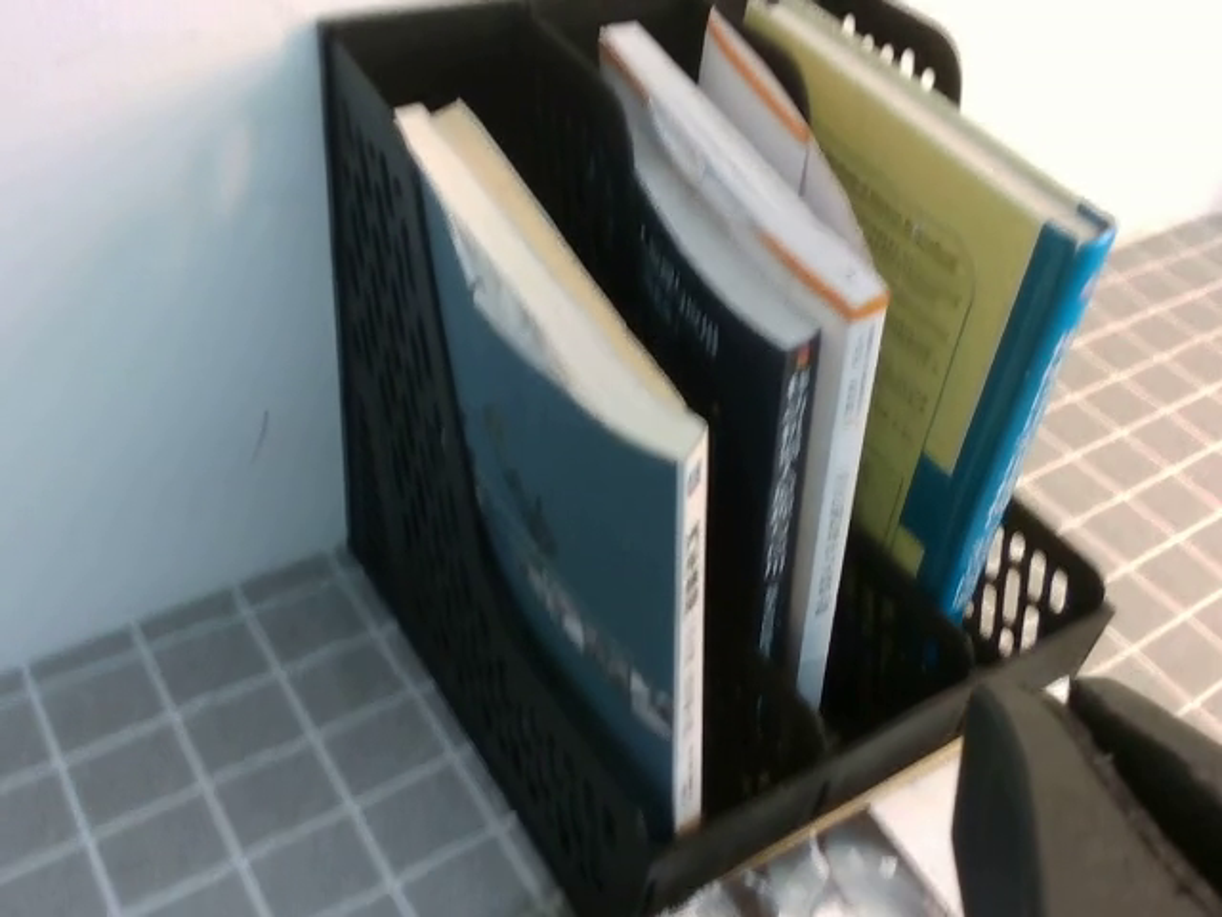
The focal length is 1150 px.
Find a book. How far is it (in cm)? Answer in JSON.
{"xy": [587, 449], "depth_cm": 32.5}
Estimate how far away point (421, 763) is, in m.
0.529
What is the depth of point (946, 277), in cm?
43.4
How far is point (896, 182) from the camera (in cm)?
44.4
